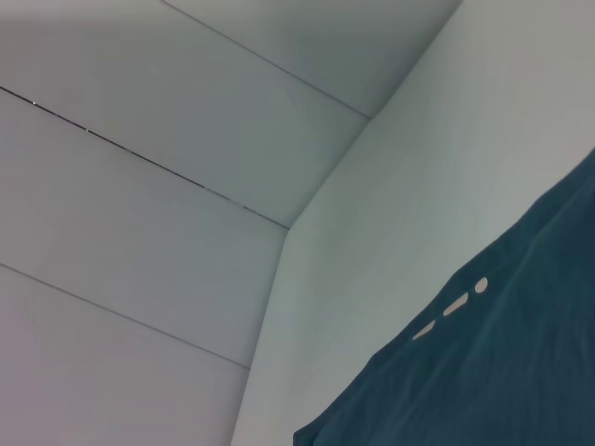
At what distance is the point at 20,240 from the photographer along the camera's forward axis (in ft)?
3.347

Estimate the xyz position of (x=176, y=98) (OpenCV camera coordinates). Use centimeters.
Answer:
(-25.3, -25.3, 112.6)

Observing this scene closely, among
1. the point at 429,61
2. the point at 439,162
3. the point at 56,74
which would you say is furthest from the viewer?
the point at 56,74

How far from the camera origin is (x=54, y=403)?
898 mm

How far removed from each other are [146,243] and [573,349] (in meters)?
0.929

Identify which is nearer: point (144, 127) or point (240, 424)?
point (240, 424)

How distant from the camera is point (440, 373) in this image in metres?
0.461

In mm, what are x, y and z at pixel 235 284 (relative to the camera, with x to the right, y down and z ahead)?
(-143, 127, 1191)

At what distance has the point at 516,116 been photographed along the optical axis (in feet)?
1.822

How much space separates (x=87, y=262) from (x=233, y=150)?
14.57 inches

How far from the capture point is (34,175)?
1104 millimetres

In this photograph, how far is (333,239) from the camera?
0.969m

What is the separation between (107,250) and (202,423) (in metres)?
0.372

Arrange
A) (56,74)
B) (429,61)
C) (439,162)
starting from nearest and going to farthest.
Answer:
(439,162), (429,61), (56,74)

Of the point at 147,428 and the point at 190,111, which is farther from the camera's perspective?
the point at 190,111

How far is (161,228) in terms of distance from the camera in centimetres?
117.5

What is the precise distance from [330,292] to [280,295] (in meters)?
0.310

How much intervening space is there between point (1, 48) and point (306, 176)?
645 mm

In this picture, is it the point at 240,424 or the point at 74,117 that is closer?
the point at 240,424

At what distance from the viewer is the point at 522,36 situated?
63.0cm

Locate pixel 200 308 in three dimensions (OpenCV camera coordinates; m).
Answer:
(-0.204, 0.167, 1.117)

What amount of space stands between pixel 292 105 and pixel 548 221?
75.1 cm

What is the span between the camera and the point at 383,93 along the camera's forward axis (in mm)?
1070
